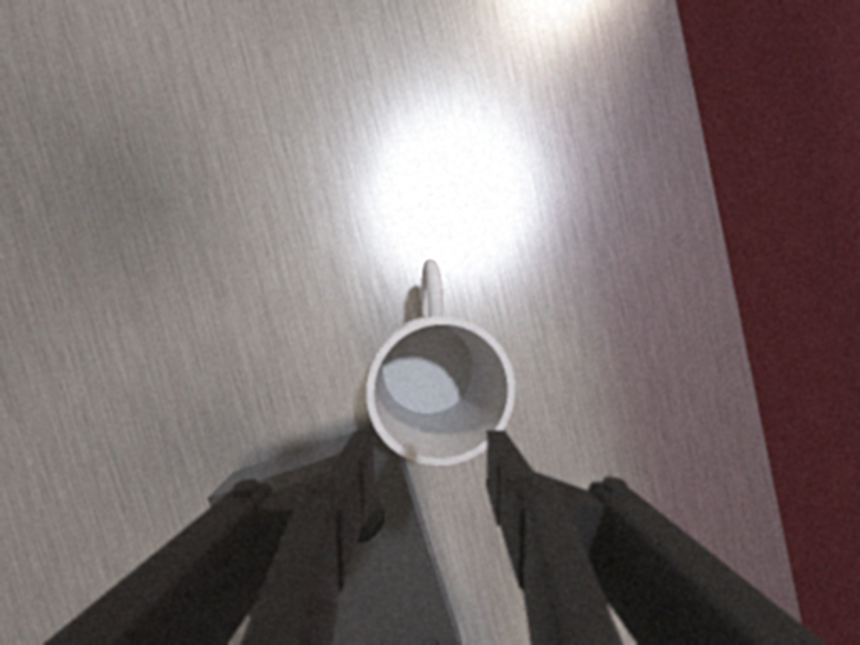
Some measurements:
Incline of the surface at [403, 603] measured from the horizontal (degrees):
0
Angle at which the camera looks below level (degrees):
84
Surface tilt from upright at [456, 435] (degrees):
1
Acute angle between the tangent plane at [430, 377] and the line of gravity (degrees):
90
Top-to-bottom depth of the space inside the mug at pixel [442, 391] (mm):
86
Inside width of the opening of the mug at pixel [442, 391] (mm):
80
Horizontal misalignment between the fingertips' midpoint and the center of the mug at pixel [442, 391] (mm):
18
